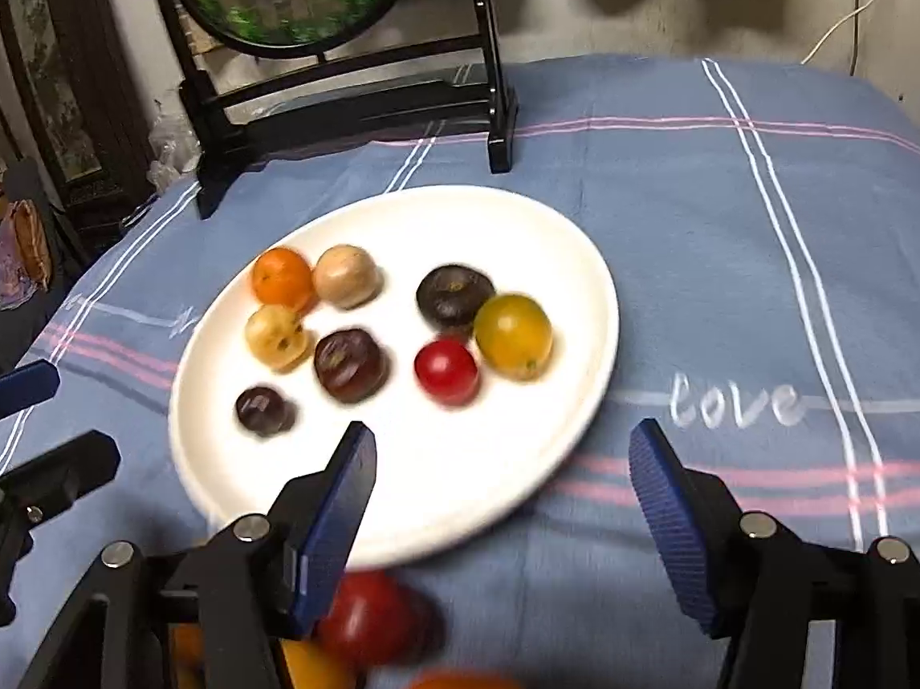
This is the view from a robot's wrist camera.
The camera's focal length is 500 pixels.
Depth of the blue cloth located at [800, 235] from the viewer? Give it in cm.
around 27.8 centimeters
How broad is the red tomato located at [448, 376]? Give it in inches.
around 1.1 inches
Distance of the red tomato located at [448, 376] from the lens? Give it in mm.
around 226 millimeters
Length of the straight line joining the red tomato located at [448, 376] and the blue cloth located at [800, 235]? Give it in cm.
around 23.7 centimeters
